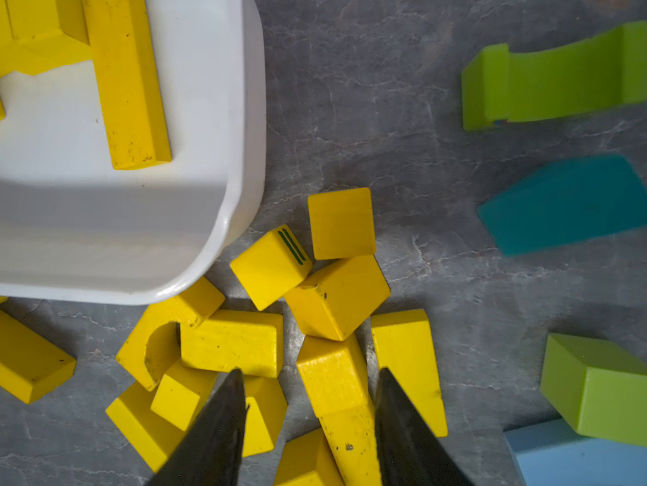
[request] If the end effector travels 30 mm straight along where it's pointed, does it stop short of the white tub @ (248, 77)?
[reply] yes
[request] so is the yellow bar @ (339, 375) left of the tool tip or what
[reply] no
[request] Relative to the TCP, is the white tub @ (248, 77) off to the right?
[reply] no
